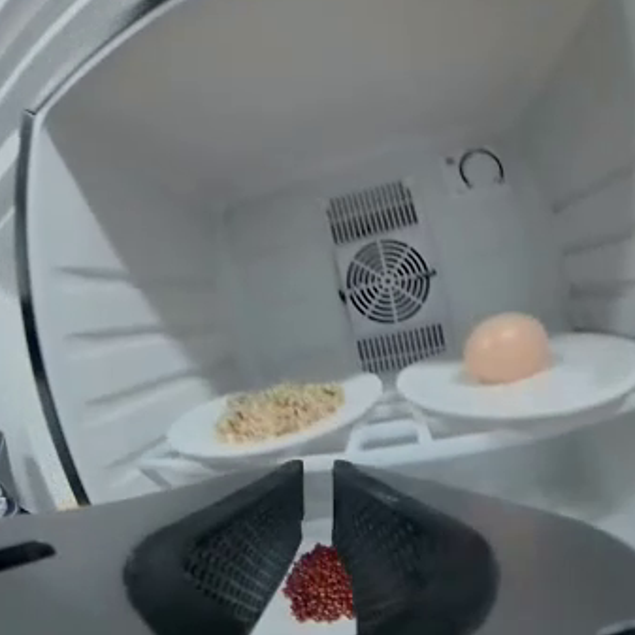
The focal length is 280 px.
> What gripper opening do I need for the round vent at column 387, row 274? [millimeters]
83 millimeters
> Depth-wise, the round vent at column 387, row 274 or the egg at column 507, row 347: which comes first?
The egg
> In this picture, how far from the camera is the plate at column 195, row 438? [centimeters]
15.8 centimeters
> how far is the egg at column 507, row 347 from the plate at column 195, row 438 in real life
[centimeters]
19.5 centimeters
